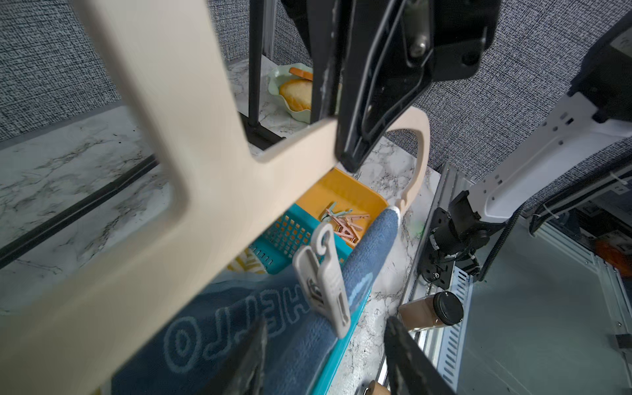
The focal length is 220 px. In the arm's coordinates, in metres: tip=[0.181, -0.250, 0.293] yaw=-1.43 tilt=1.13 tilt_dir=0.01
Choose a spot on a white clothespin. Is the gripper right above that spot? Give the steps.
White clothespin: at (325, 284)
Spot straight below the gripper: (313, 331)
Gap right in the image: about -0.002 m
Gap up in the image: about 0.014 m
Image right, in the arm's axes = (cos(yaw), sin(yaw)) = (cos(-1.43), sin(-1.43)) = (0.140, -0.990)
Image up, in the arm's axes = (-sin(yaw), cos(yaw)) = (0.990, 0.140)
Move = gap right * image right + gap up * image up = -0.002 * (0.140, -0.990) + 0.014 * (0.990, 0.140) = (0.014, 0.004) m
Goal = tip + move = (0.181, -0.250) + (0.014, 0.004) = (0.195, -0.246) m
Distance to move = sqrt(0.014^2 + 0.004^2) = 0.015 m
Lined up (within 0.02 m)? 0.015 < 0.02, so yes
